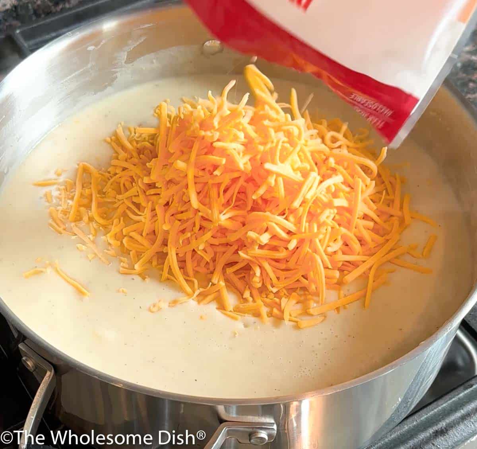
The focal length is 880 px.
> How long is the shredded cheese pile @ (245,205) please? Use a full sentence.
Judging from the image, the shredded cheese pile @ (245,205) is about 220mm long.
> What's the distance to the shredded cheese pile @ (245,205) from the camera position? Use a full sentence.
Relative to the camera, the shredded cheese pile @ (245,205) sits at a depth of 481mm.
